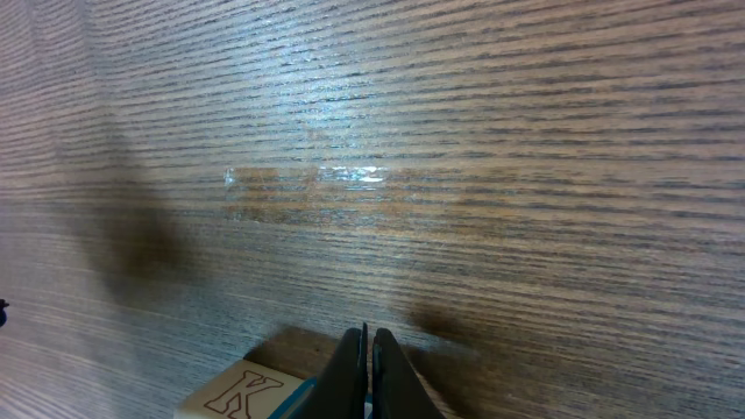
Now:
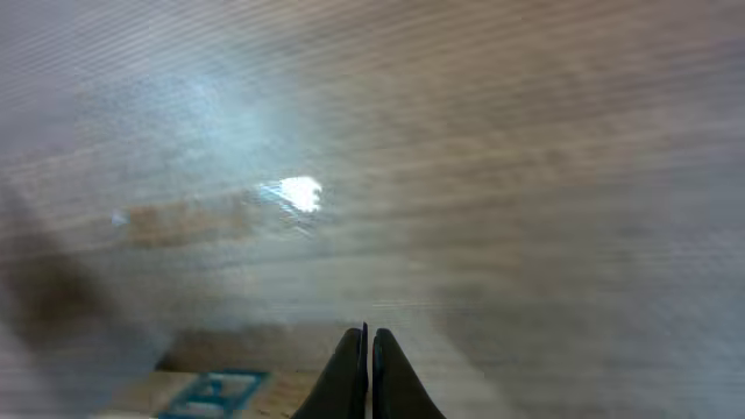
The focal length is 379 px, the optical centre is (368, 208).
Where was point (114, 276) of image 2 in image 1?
[215, 244]
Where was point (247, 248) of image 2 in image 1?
[390, 241]
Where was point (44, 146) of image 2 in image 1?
[157, 81]
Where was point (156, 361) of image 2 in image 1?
[247, 349]
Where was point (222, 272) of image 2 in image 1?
[350, 266]
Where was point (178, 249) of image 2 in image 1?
[297, 227]
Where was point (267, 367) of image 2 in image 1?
hidden
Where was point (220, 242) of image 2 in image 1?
[354, 228]
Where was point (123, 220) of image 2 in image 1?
[235, 181]
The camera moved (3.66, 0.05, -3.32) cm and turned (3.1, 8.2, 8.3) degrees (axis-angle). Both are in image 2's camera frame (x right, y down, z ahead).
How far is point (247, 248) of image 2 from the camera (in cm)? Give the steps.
Match in image 1: (390, 241)
Lens distortion: small
With the camera's turn undone = (390, 241) rotated by (-3.1, -8.2, -8.3) degrees = (342, 262)
Shift in x = 342 - 247 = 95 px
Pixels from centre = 342 - 368 = -26 px
Depth = (focal length × move right - pixels from centre × move ahead) / shift = (379 × 3.66 - (-26) × (-3.32)) / 95 = (1387.14 - 86.32) / 95 = 1300.82 / 95 = 13.7 cm
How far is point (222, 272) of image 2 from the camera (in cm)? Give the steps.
Match in image 1: (350, 266)
Lens distortion: small
With the camera's turn undone = (350, 266) rotated by (-3.1, -8.2, -8.3) degrees = (305, 294)
Shift in x = 305 - 222 = 83 px
Pixels from centre = 305 - 368 = -63 px
Depth = (focal length × move right - pixels from centre × move ahead) / shift = (379 × 3.66 - (-63) × (-3.32)) / 83 = (1387.14 - 209.16) / 83 = 1177.98 / 83 = 14.2 cm
